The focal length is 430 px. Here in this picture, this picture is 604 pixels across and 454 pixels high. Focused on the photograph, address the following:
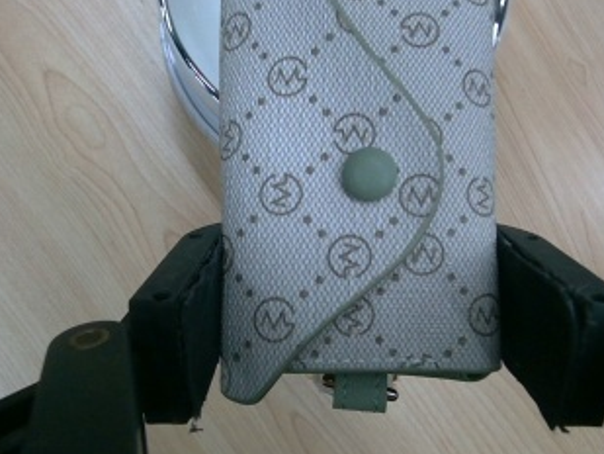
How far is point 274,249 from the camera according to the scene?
0.08m

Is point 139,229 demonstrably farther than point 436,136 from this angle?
Yes

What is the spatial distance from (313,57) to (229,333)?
5.7cm

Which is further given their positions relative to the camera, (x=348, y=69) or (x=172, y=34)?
(x=172, y=34)

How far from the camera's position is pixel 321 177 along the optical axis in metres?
0.08

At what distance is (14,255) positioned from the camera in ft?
0.68

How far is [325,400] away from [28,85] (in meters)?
0.22

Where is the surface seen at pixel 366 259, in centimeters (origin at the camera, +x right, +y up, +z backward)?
(1.2, -0.6, -8.1)

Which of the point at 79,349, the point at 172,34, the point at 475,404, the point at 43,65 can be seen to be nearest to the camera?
the point at 79,349

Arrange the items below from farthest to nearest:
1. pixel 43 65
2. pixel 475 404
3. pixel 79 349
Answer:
pixel 475 404 > pixel 43 65 > pixel 79 349

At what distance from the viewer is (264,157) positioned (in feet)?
0.27

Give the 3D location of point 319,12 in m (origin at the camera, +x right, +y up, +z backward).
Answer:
(0.004, 0.043, -0.084)

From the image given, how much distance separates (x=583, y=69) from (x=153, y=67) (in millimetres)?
276

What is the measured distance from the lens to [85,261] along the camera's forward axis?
21.2 centimetres

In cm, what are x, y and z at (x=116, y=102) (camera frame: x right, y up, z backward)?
(-9.4, 6.3, -21.8)

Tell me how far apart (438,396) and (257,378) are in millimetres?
200

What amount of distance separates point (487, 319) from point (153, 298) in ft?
0.20

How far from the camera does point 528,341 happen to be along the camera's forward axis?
7.6cm

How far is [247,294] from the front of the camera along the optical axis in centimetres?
8.2

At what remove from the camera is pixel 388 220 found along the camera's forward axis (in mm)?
81

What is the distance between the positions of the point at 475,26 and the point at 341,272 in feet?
0.19

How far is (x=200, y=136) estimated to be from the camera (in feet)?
0.74

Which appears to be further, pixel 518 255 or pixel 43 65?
pixel 43 65
